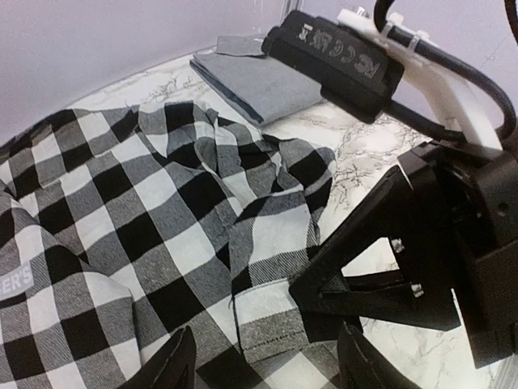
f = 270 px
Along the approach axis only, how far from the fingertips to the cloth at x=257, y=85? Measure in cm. Something like 34.7 centimetres.
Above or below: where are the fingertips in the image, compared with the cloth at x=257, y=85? In the image, the fingertips are below the cloth at x=257, y=85.
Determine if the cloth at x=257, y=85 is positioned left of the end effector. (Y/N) Y
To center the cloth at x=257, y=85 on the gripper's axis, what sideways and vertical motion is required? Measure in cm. You'd move 1.1 centimetres to the left and 8.2 centimetres up.
